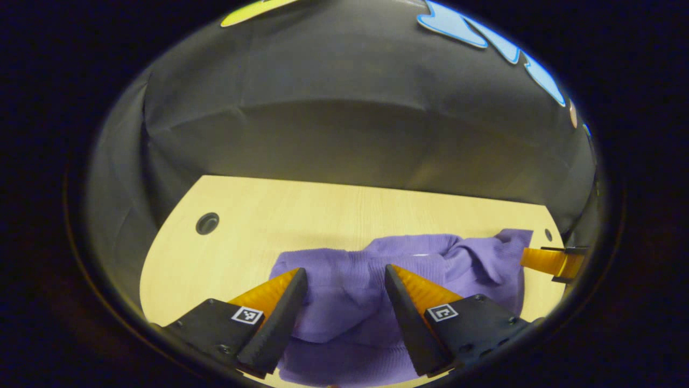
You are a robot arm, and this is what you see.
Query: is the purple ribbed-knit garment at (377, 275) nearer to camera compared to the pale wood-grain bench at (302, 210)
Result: yes
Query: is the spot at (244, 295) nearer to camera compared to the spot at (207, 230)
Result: yes
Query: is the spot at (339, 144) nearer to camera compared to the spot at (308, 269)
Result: no
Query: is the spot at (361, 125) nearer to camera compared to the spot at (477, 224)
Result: yes
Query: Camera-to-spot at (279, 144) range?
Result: 11 inches
